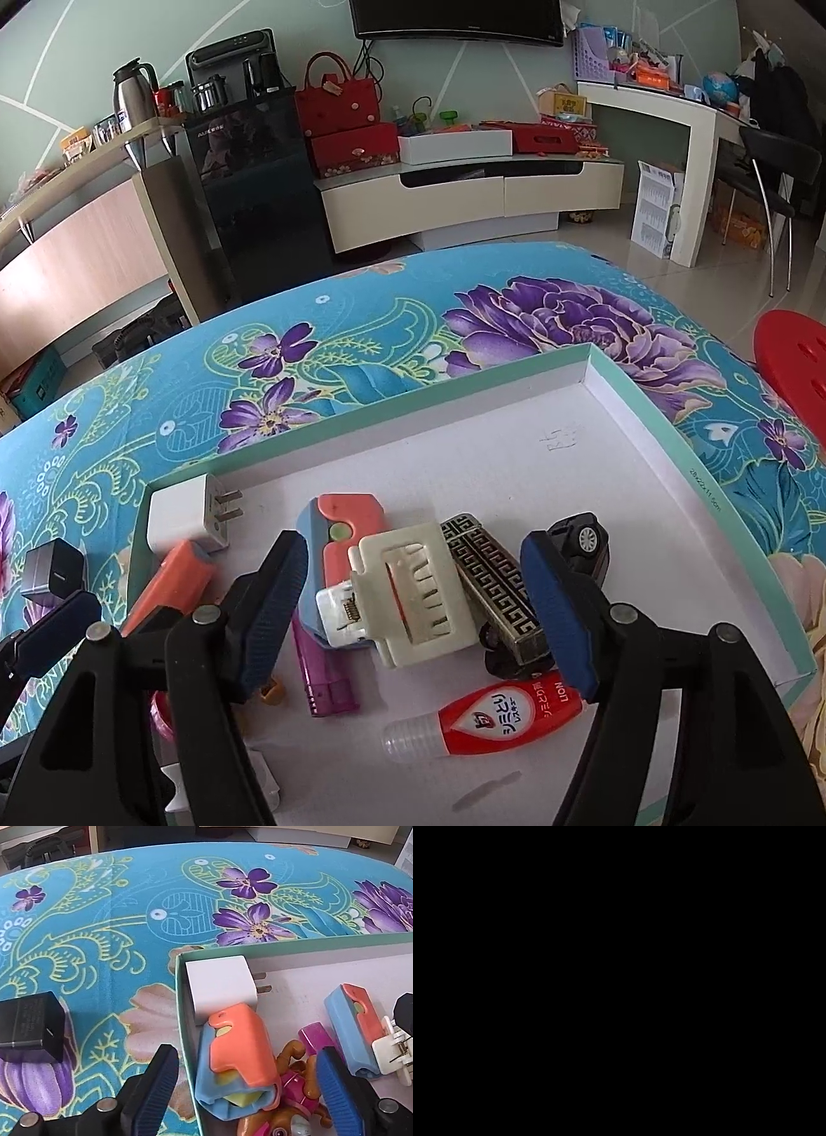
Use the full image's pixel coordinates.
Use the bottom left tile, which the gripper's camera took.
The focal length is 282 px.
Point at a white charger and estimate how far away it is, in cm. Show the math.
Position in the image: (219, 990)
Edges: (191, 993), (254, 982)
Size in pixels = √((254 - 191)² + (993 - 982)²) = 64 px
Real size ≈ 4.1 cm
Distance from the camera = focal length × real size / size in pixels = 282 × 4.1 / 64 = 18.1 cm
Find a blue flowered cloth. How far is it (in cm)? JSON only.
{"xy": [102, 909], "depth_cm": 23.6}
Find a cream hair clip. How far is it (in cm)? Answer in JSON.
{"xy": [396, 1051], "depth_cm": 15.0}
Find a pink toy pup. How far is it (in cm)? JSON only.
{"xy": [276, 1134], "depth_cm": 11.8}
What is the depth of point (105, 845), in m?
1.001
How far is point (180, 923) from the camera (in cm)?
24.4
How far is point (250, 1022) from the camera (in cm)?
15.4
